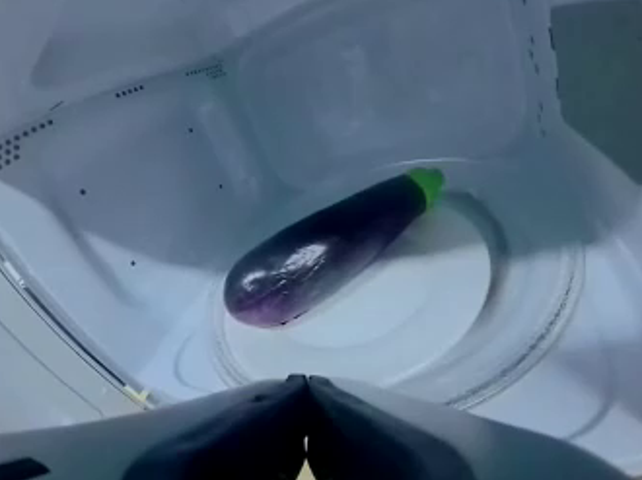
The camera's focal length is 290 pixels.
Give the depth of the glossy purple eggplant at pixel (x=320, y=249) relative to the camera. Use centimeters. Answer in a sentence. In camera coordinates, the glossy purple eggplant at pixel (x=320, y=249) has a depth of 16.0 centimeters.
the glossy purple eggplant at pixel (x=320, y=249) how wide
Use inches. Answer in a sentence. To grasp the glossy purple eggplant at pixel (x=320, y=249), the gripper must open about 1.7 inches.
